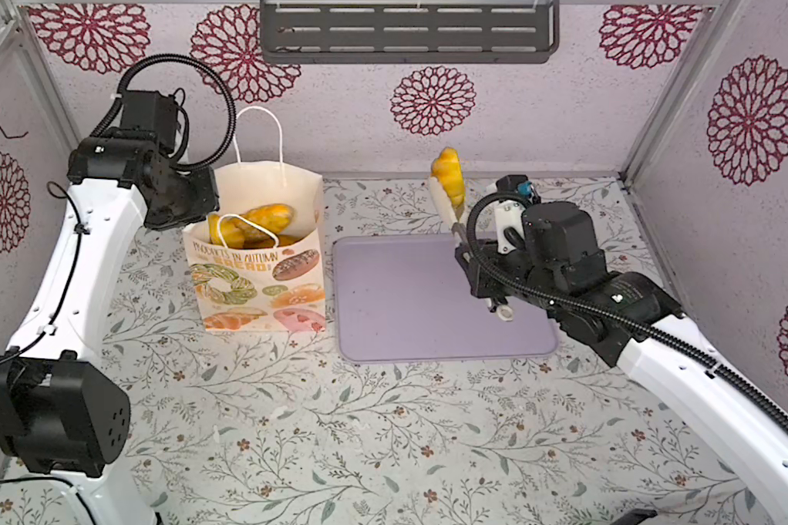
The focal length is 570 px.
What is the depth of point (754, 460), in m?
0.444
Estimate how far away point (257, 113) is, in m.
0.844
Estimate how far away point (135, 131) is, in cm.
63.1
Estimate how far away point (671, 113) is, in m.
1.125
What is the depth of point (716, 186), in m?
1.021
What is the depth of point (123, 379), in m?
0.944
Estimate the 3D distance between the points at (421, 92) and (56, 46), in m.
0.685
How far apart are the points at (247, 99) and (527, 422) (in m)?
0.775
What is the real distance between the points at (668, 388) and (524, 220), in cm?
19.8
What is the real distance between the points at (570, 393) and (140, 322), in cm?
73.8
